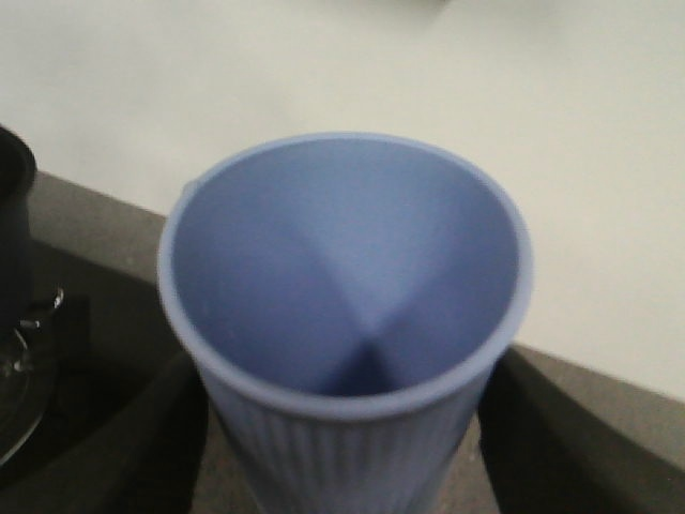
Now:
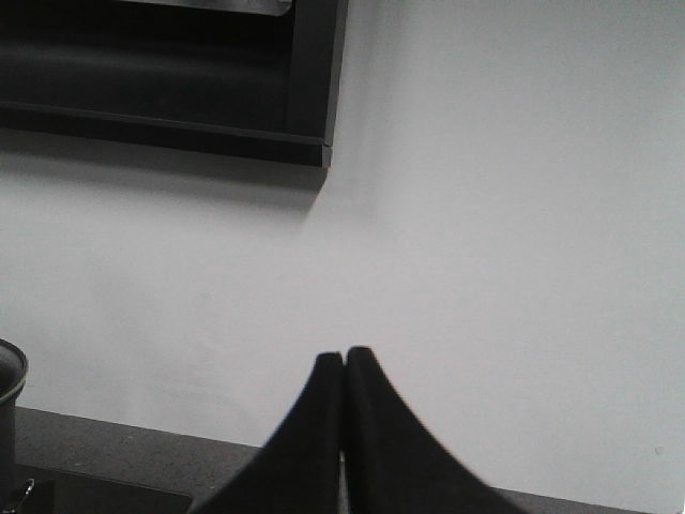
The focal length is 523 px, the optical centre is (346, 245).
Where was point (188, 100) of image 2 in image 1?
out of view
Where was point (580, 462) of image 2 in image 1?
out of view
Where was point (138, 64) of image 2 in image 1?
out of view
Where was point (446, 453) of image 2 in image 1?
on the gripper
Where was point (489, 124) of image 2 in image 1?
out of view
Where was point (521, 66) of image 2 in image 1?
out of view
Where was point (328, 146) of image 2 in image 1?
out of view
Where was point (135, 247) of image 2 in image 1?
[202, 24]
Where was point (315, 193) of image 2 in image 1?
out of view
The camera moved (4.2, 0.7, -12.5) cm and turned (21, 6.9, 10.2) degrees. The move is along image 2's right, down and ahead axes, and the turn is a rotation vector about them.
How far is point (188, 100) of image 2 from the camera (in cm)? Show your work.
Match in image 1: out of view, so can't triangulate
Depth ≈ 49.6 cm
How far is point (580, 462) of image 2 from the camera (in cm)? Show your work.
Match in image 1: out of view, so can't triangulate
Depth ≈ 57.3 cm
